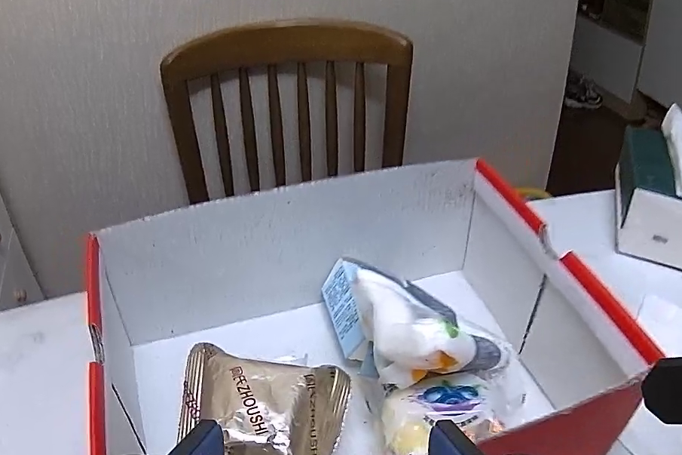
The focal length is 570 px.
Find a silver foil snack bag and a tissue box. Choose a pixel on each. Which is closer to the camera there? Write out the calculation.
Silver foil snack bag: pixel (280, 415), depth: about 27.8 cm
Tissue box: pixel (665, 228), depth: about 44.4 cm
Compare the depths: 27.8 < 44.4
Closer: silver foil snack bag
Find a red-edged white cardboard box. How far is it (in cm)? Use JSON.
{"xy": [234, 272], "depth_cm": 39.3}
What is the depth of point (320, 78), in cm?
102.7
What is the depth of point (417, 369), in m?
0.301
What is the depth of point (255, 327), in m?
0.421
